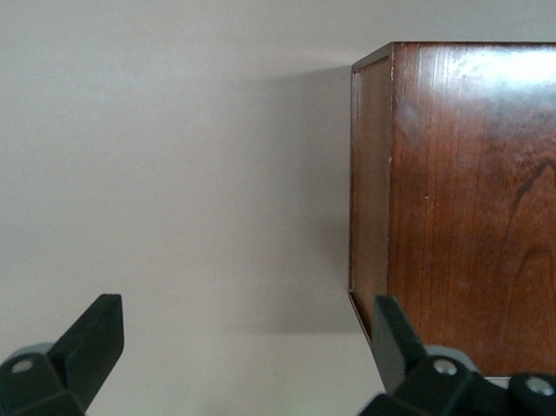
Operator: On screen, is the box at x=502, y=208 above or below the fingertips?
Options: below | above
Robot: above
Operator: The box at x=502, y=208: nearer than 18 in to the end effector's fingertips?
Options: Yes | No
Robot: Yes
